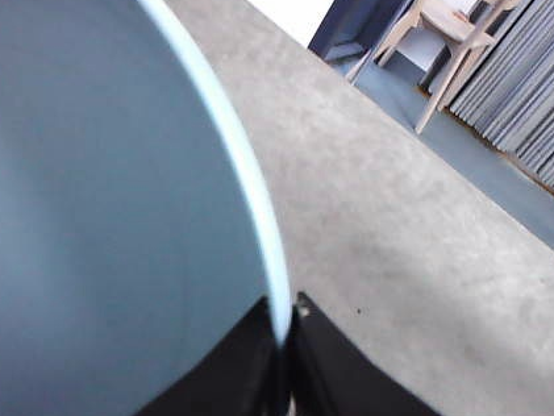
Input: Quick one: depth of the point at (265,331)? Answer in a sentence.
Output: The distance between the lens and the point at (265,331) is 11.1 centimeters.
Input: does the point at (411,321) sit closer to the lens than the point at (230,291) does
Output: no
Input: As seen in the photo, which lies farther from the camera: the point at (166,379) or the point at (371,154)? Answer in a sentence.
Output: Of the point at (166,379) and the point at (371,154), the more distant from the viewpoint is the point at (371,154).
Input: How far is the point at (549,150) from where the picture was taken? Answer in a sentence.
Output: Judging by eye, the point at (549,150) is 316.2 centimeters from the camera.
